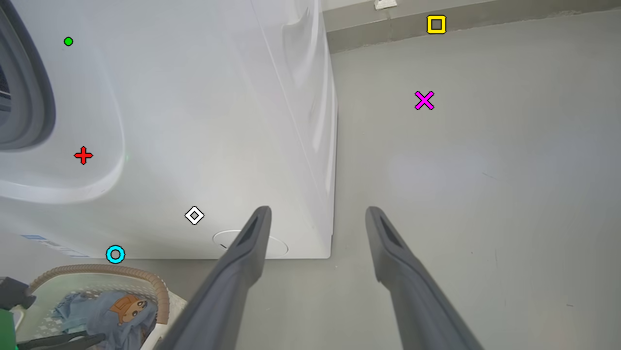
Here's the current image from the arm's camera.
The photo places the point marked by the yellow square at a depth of 69.0 cm.
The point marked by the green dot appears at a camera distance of 13.3 cm.
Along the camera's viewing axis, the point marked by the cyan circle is 42.0 cm out.
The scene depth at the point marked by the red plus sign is 22.5 cm.
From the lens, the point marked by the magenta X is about 54.3 cm away.
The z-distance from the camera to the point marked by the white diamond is 25.9 cm.
